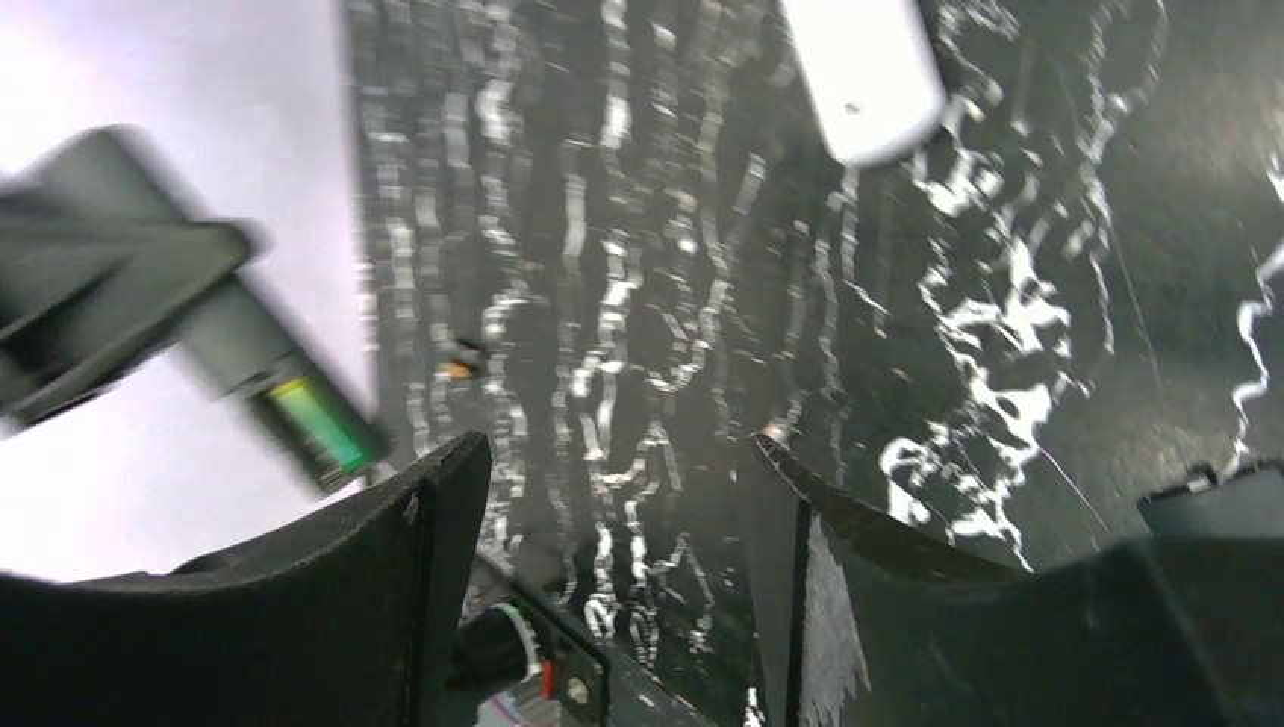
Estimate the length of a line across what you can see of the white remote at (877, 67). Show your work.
Physical size ≈ 4.4 cm
Endpoints: (810, 89), (930, 51)
Apparent size = √((930 − 810)² + (89 − 51)²) = 126 px
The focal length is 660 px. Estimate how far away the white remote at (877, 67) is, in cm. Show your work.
Distance from the camera = focal length × physical size / apparent size = 660 × 4.4 / 126 = 23.0 cm
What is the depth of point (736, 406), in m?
0.337
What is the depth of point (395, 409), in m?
0.665
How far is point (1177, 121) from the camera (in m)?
0.193
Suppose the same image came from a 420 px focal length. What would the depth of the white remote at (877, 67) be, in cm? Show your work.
Distance from the camera = focal length × physical size / apparent size = 420 × 4.4 / 126 = 14.7 cm
